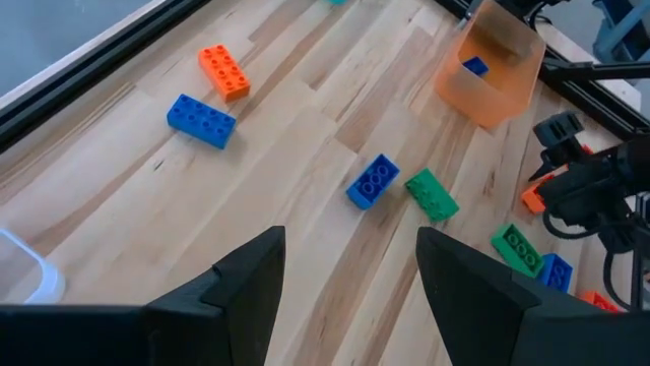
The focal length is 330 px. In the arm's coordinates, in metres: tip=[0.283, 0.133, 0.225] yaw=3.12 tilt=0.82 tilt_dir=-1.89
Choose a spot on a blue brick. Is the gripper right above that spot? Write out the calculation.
Blue brick: at (554, 276)
Spot straight below the gripper: (265, 302)
Offset right in the image ~ 0.358 m
Offset up in the image ~ 0.038 m
Image right, in the arm's axes = (cos(yaw), sin(yaw)) = (cos(3.12), sin(3.12)) = (-1.000, 0.022)
Image up, in the arm's axes = (-sin(yaw), cos(yaw)) = (-0.022, -1.000)
Move = offset right * image right + offset up * image up = 0.358 * (-1.000, 0.022) + 0.038 * (-0.022, -1.000) = (-0.359, -0.030) m
Goal = tip + move = (0.283, 0.133) + (-0.359, -0.030) = (-0.076, 0.103) m
Length of the move = sqrt((-0.359)**2 + (-0.030)**2) = 0.360 m
Lined up (within 0.02 m)? 0.360 >= 0.02, so no
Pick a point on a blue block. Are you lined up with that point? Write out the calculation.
Blue block: at (195, 118)
Spot straight below the gripper: (265, 302)
Offset right in the image ~ -0.090 m
Offset up in the image ~ 0.178 m
Image right, in the arm's axes = (cos(yaw), sin(yaw)) = (cos(3.12), sin(3.12)) = (-1.000, 0.022)
Image up, in the arm's axes = (-sin(yaw), cos(yaw)) = (-0.022, -1.000)
Move = offset right * image right + offset up * image up = -0.090 * (-1.000, 0.022) + 0.178 * (-0.022, -1.000) = (0.086, -0.180) m
Goal = tip + move = (0.283, 0.133) + (0.086, -0.180) = (0.369, -0.047) m
Length of the move = sqrt(0.086**2 + (-0.180)**2) = 0.199 m
Lined up (within 0.02 m)? 0.199 >= 0.02, so no
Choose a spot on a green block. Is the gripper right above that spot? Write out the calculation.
Green block: at (518, 252)
Spot straight below the gripper: (265, 302)
Offset right in the image ~ 0.308 m
Offset up in the image ~ 0.064 m
Image right, in the arm's axes = (cos(yaw), sin(yaw)) = (cos(3.12), sin(3.12)) = (-1.000, 0.022)
Image up, in the arm's axes = (-sin(yaw), cos(yaw)) = (-0.022, -1.000)
Move = offset right * image right + offset up * image up = 0.308 * (-1.000, 0.022) + 0.064 * (-0.022, -1.000) = (-0.309, -0.057) m
Goal = tip + move = (0.283, 0.133) + (-0.309, -0.057) = (-0.026, 0.076) m
Length of the move = sqrt((-0.309)**2 + (-0.057)**2) = 0.314 m
Lined up (within 0.02 m)? 0.314 >= 0.02, so no
